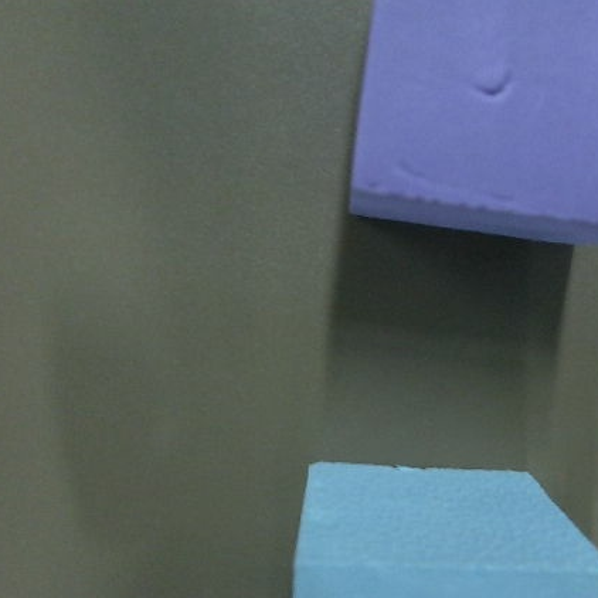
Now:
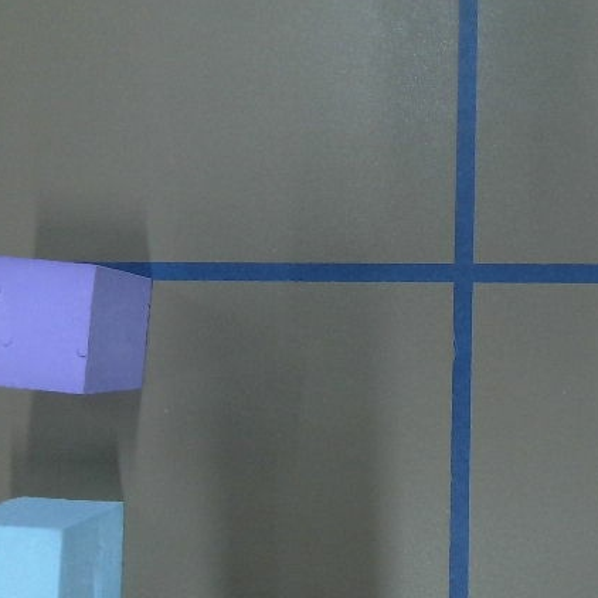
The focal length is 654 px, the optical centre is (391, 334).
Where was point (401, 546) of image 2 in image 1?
out of view
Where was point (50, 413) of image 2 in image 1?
[378, 291]
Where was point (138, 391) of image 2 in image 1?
[568, 253]
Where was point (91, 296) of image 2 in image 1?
out of view
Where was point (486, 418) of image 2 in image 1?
out of view
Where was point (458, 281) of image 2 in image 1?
out of view
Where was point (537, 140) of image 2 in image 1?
out of view
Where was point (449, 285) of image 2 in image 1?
out of view
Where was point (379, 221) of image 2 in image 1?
out of view
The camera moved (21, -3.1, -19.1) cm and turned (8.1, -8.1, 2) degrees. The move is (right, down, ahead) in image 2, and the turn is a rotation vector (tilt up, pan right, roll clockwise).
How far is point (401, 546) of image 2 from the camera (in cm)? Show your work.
Same point in image 1: out of view, so can't triangulate
Depth ≈ 34.6 cm
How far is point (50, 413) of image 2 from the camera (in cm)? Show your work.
Same point in image 1: (378, 291)
Lens distortion: small
With the camera's turn undone = (378, 291) rotated by (-8.1, 8.1, -2) degrees = (471, 383)
Disparity in x = 471 - 50 = 421 px
Pixels from centre = 471 - 391 = 80 px
Depth = (focal length * move right - pixels from centre * move ahead) / disparity = (654 * 21 - 80 * (-19.1)) / 421 = (13734 - (-1528)) / 421 = 15262 / 421 = 36.3 cm
